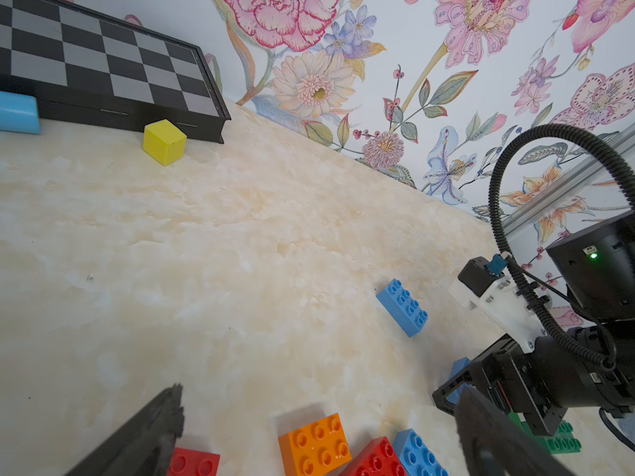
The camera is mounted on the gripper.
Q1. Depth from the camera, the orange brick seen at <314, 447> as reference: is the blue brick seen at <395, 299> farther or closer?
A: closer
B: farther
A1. B

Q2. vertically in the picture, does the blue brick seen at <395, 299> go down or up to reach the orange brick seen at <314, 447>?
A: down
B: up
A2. A

